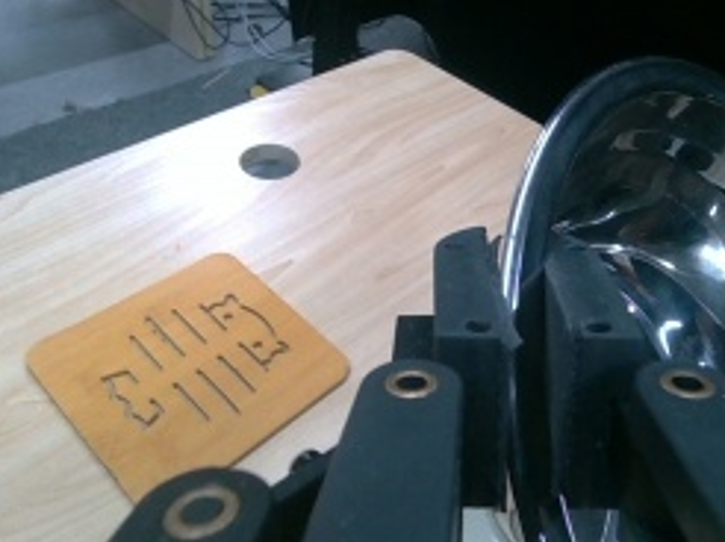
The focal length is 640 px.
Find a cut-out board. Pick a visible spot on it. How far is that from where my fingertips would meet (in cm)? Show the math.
Where the fingertips would meet: at (503, 283), depth ≈ 11.2 cm
Cut-out board: at (184, 372), depth ≈ 37.9 cm
Forward = object depth - fingertip depth = 37.9 - 11.2 = 26.7 cm
Right of the fingertips ≈ -16.4 cm
Down from the fingertips ≈ 6.9 cm
Total distance = √(forward² + right² + down²) = √(26.7² + (-16.4)² + 6.9²) = 32.1 cm
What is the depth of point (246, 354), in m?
0.394
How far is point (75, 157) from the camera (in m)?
1.368
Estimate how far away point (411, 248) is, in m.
0.491
